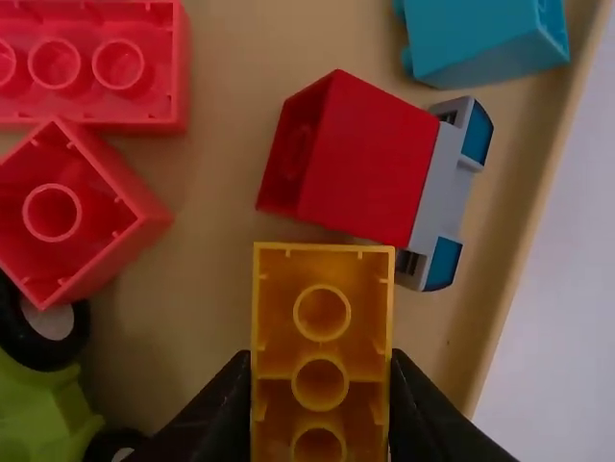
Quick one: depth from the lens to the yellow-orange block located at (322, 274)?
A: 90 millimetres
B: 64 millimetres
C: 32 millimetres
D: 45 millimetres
A
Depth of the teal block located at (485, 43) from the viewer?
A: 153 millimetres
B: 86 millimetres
B
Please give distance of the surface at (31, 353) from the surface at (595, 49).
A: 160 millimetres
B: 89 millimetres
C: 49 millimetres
A
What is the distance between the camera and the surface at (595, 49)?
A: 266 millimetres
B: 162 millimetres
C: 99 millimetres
C
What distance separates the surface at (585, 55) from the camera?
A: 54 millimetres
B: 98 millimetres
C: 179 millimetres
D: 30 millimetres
B
